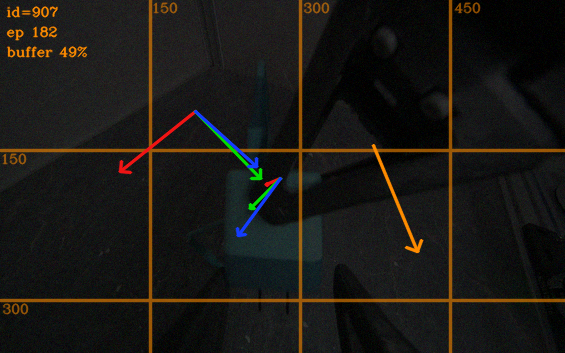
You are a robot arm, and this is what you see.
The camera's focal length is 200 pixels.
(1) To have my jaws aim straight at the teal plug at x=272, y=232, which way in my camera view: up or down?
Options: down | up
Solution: up
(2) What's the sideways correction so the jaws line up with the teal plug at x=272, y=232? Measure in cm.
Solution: Left: 0.3 cm
